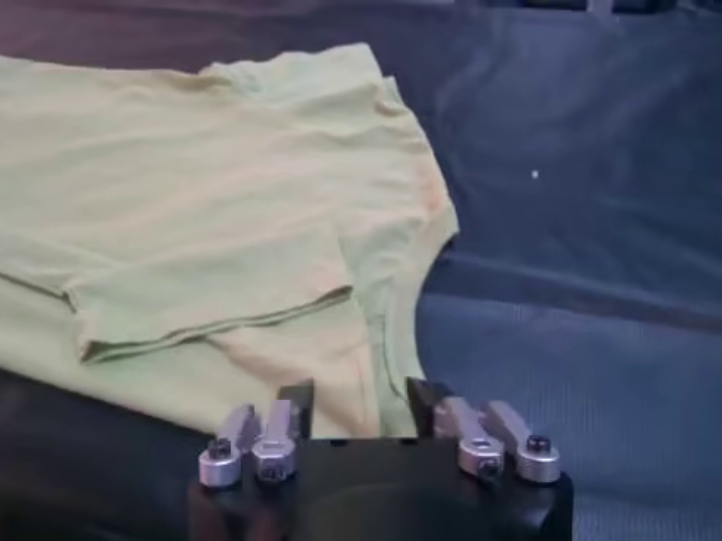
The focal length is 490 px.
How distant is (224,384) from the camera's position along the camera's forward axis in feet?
0.913

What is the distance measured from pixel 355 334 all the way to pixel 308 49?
388 millimetres

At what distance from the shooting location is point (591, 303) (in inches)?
12.69

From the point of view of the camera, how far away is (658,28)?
1.764 ft

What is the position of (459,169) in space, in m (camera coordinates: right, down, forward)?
(0.082, -0.084, 0.409)

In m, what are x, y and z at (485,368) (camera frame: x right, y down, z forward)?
(0.075, 0.059, 0.296)

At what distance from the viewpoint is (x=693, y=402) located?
27.9cm

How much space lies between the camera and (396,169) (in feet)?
1.318

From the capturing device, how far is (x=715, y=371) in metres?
0.290

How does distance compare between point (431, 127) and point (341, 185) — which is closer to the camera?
point (341, 185)

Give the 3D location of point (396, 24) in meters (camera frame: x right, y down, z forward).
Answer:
(0.041, -0.288, 0.571)

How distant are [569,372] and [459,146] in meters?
0.220

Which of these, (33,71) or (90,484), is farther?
(33,71)

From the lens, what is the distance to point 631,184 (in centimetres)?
39.0

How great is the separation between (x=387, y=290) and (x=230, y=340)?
0.352 feet

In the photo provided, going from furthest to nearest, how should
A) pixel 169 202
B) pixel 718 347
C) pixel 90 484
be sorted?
pixel 169 202 > pixel 718 347 > pixel 90 484

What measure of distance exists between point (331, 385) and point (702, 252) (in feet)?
0.905

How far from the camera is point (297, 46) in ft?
1.809

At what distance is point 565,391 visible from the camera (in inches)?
11.23

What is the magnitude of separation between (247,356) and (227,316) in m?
0.029

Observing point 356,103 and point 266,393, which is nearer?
point 266,393

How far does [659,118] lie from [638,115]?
1.7 centimetres

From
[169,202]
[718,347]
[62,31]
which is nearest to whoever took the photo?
[718,347]
